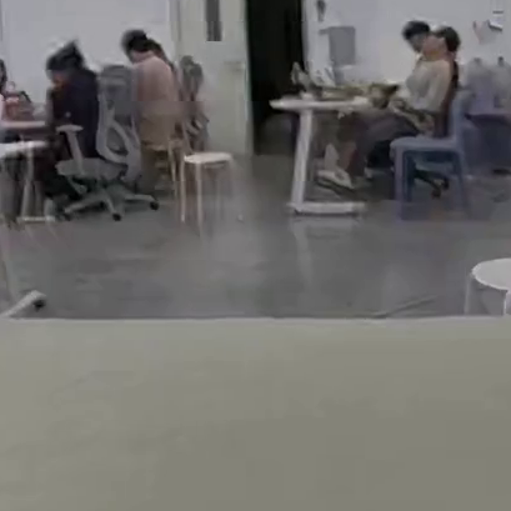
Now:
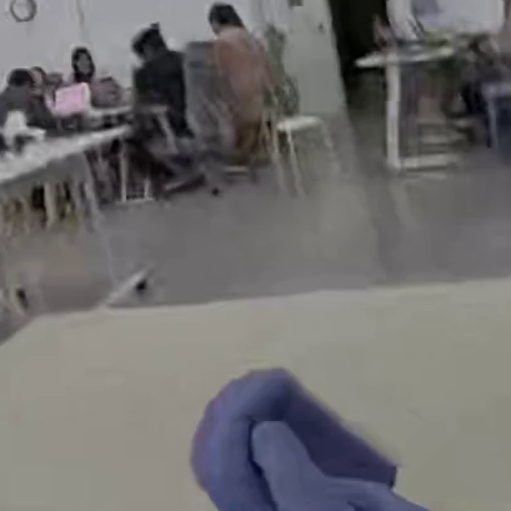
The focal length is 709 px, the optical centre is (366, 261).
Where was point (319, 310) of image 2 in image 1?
[231, 337]
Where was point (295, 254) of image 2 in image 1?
[195, 286]
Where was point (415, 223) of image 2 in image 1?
[315, 264]
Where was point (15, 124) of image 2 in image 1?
out of view
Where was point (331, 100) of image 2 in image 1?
[239, 138]
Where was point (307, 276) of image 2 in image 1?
[206, 309]
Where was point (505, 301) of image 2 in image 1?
[416, 342]
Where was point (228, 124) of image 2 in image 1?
[136, 150]
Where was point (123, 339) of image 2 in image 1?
[31, 349]
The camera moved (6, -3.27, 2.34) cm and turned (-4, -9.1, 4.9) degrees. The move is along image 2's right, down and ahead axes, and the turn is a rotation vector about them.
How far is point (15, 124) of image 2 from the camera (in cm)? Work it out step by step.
Same point in image 1: out of view, so can't triangulate
Depth ≈ 290.4 cm
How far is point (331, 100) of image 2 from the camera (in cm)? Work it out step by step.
Same point in image 1: (239, 138)
Lens distortion: small
Corrected for the turn = (239, 138) rotated by (4, 9.1, -4.9) degrees = (340, 95)
Shift in x = 340 − 331 = 9 px, too small to triangulate
Depth ≈ 728.4 cm
